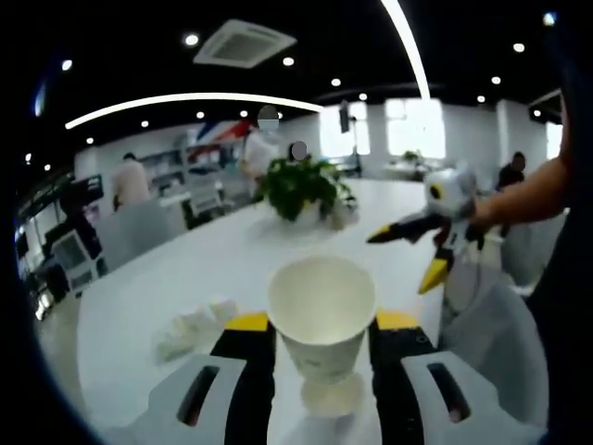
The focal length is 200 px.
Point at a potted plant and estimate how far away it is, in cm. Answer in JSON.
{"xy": [308, 185], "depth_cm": 70.8}
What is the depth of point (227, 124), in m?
4.967
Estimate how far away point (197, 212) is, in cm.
246.7
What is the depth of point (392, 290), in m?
0.425
